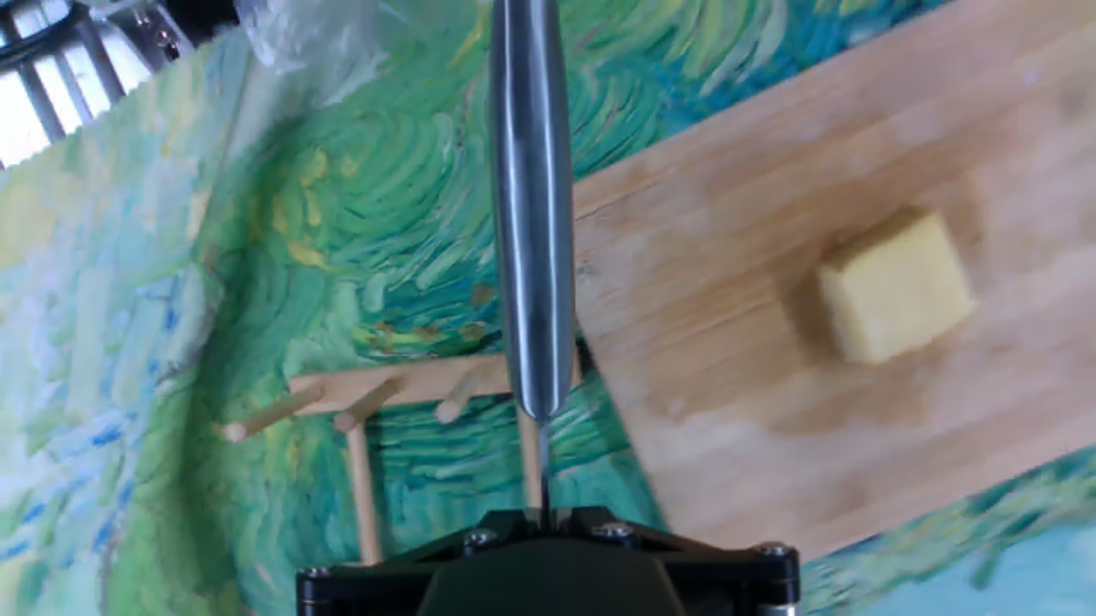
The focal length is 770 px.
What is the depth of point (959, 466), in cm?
41.4
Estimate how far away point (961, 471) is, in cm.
41.5
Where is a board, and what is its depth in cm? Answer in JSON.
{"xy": [805, 447], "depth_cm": 41.5}
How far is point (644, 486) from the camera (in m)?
0.434
